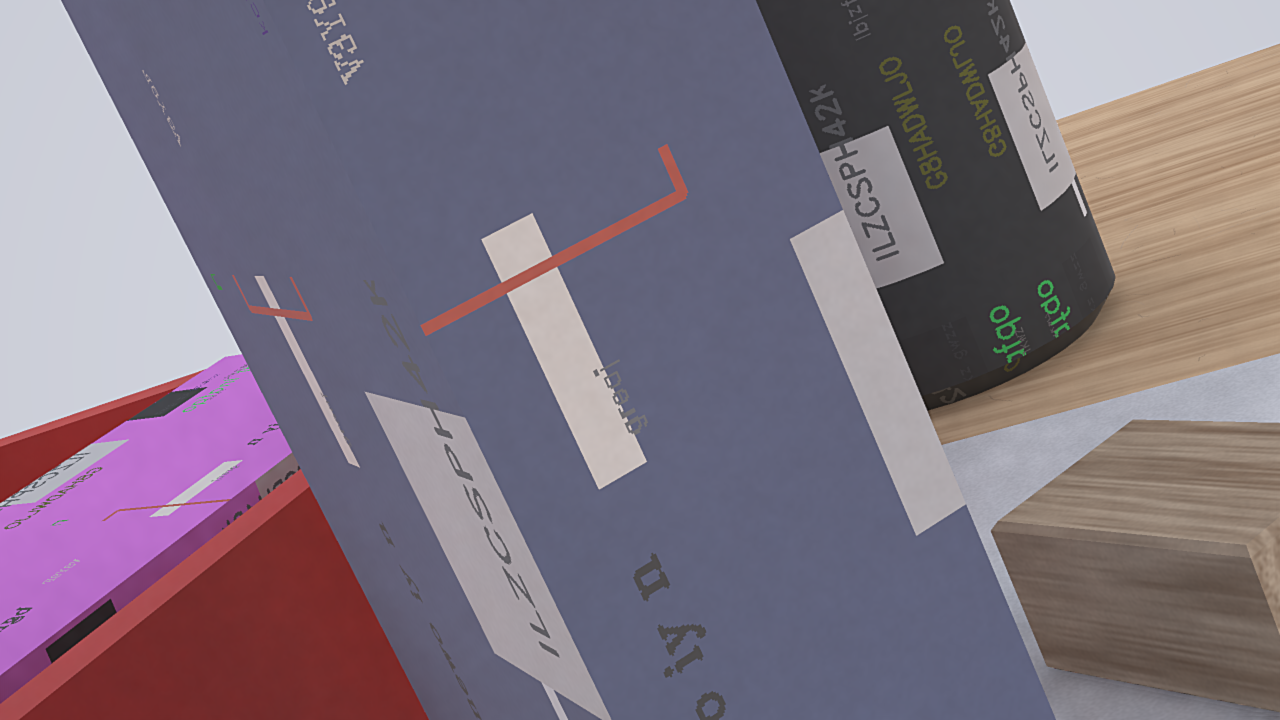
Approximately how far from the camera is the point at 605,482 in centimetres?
15.1

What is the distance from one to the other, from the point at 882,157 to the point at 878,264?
25mm

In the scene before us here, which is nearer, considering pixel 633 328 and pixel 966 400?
pixel 633 328

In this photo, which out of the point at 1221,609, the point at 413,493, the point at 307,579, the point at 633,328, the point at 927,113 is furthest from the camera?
the point at 927,113

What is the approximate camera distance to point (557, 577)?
0.15m

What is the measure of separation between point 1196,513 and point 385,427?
0.13 m

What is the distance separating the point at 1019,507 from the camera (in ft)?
0.92

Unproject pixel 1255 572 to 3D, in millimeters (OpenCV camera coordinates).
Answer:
(81, 28, 236)

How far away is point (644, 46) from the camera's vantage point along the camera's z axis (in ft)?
0.49

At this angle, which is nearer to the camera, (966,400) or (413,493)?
(413,493)

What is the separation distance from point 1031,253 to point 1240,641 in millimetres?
181

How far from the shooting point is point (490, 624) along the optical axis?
177mm

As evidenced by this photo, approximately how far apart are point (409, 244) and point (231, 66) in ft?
0.09

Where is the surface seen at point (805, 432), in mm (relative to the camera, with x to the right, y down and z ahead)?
(15, 6, 159)

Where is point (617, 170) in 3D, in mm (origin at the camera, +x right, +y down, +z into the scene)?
(-2, -16, 150)

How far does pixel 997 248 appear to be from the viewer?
41.1cm

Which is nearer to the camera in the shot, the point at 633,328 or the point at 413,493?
the point at 633,328

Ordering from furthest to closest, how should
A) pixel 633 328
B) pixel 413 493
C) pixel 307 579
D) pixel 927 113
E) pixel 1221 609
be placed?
1. pixel 927 113
2. pixel 307 579
3. pixel 1221 609
4. pixel 413 493
5. pixel 633 328

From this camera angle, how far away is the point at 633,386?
0.15 metres

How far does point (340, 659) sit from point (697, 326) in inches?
5.60

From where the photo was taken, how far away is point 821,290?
0.16 metres

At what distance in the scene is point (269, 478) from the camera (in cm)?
31.4
